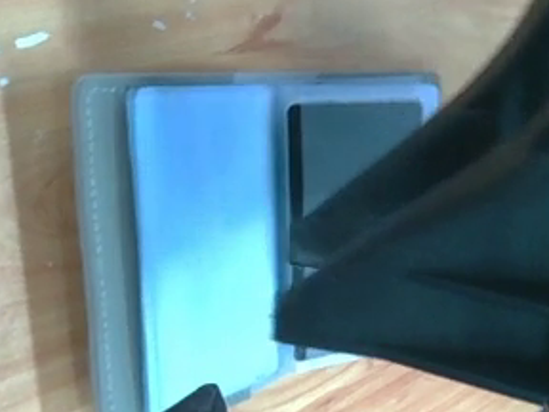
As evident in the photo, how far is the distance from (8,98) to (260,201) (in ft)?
0.251

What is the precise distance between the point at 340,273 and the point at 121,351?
0.263 feet

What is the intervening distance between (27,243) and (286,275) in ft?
0.267

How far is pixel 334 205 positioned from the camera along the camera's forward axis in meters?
0.232

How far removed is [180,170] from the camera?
242 mm

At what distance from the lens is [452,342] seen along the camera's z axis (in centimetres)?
19.4

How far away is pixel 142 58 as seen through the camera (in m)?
0.253

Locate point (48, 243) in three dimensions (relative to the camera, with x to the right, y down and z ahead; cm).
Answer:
(-6.2, 1.1, 24.1)

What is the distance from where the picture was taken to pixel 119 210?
240mm

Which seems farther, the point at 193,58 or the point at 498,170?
the point at 193,58

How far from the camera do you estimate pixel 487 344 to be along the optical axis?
19.3 cm

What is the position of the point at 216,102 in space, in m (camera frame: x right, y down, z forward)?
(-0.016, -0.029, 0.247)

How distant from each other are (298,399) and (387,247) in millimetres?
132

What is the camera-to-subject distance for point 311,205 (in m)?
0.275

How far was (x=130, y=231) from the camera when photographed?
0.787ft

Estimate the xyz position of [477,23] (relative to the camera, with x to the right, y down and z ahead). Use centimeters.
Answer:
(8.4, -7.4, 33.9)

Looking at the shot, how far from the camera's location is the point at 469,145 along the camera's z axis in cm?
22.2

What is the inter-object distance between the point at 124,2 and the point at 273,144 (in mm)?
58

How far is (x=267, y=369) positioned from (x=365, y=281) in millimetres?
95

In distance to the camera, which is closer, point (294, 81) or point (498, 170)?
point (498, 170)
